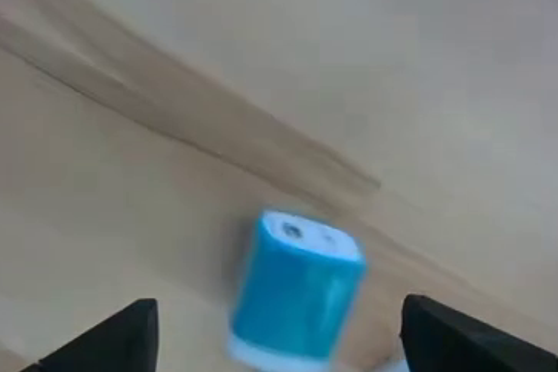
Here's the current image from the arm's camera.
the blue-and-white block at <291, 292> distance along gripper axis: 1 in
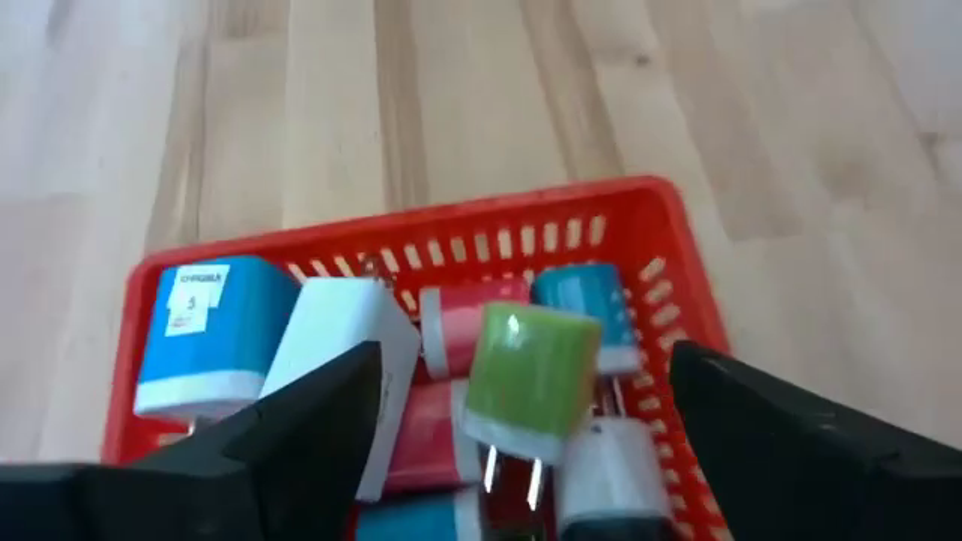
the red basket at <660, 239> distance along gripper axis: 1 in
